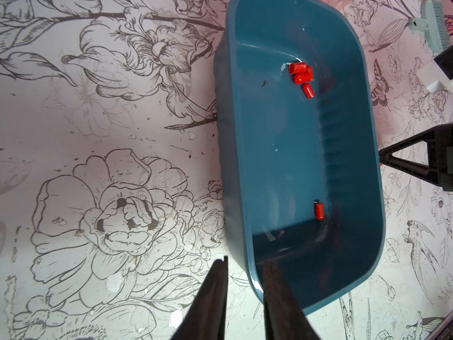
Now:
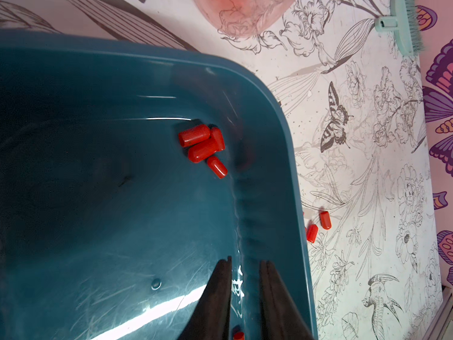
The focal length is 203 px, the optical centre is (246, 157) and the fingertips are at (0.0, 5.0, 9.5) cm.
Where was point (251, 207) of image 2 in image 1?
[330, 116]
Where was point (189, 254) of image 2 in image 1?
[294, 139]
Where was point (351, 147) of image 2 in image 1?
[391, 110]
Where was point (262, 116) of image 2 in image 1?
[346, 42]
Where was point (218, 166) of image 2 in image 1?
[309, 90]
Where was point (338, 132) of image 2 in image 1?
[381, 96]
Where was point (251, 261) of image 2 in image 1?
[330, 155]
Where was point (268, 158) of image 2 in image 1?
[349, 75]
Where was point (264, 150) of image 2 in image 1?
[343, 73]
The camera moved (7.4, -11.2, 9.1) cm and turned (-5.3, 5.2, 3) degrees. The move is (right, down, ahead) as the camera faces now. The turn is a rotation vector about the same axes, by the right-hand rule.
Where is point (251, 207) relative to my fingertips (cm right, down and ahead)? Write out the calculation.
Match in image 1: (330, 116)
Lens distortion: small
Without the rotation = (330, 116) rotated by (5.3, -5.2, -3) degrees = (308, 94)
Shift in y = 94 − 207 = -113 px
Pixels from centre = 94 − 157 = -63 px
Depth = (focal length × move down − pixels from centre × move ahead) ÷ shift = (203 × (-11.2) − (-63) × 9.1) ÷ (-113) = (-2273.6 − (-573.3)) ÷ (-113) = -1700.3 ÷ (-113) = 15.0 cm
Right of the camera ≈ 0.3 cm
Down from the camera ≈ 3.4 cm
From the fingertips = (right, down, depth) − fingertips = (0.3, 3.4, 15.0) − (0.0, 5.0, 9.5) = (0.3, -1.6, 5.5) cm
Between the fingers? no
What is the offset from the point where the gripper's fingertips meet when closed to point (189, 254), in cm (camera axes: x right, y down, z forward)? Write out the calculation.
Match in image 1: (294, 139)
Lens distortion: small
Without the rotation = (294, 139) rotated by (5.3, -5.2, -3) degrees = (274, 118)
Shift in y = 118 − 254 = -136 px
Pixels from centre = 118 − 157 = -39 px
Depth = (focal length × move down − pixels from centre × move ahead) ÷ shift = (203 × (-11.2) − (-39) × 9.1) ÷ (-136) = (-2273.6 − (-354.9)) ÷ (-136) = -1918.7 ÷ (-136) = 14.1 cm
Right of the camera ≈ -3.9 cm
Down from the camera ≈ 6.3 cm
From the fingertips = (right, down, depth) − fingertips = (-3.9, 6.3, 14.1) − (0.0, 5.0, 9.5) = (-3.9, 1.3, 4.6) cm
Between the fingers? no
